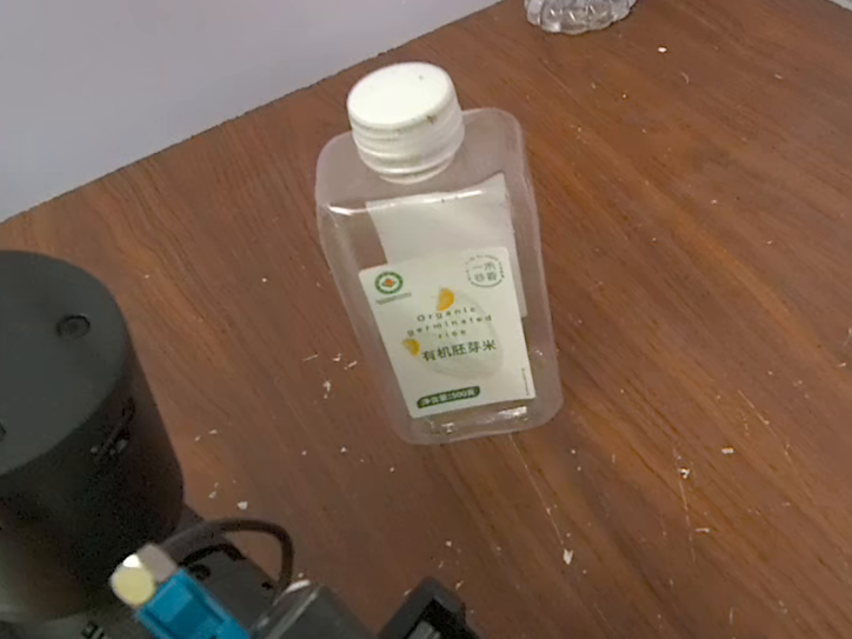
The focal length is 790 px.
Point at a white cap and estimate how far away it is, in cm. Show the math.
Location: (406, 120)
Endpoints: (394, 65), (418, 175)
Apparent span = √((418 − 394)² + (175 − 65)²) = 113 px
Real span ≈ 4.1 cm
Distance from the camera = focal length × real span / apparent span = 790 × 4.1 / 113 = 28.7 cm
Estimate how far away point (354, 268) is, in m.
0.307
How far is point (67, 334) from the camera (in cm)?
16.8
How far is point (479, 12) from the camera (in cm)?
68.3
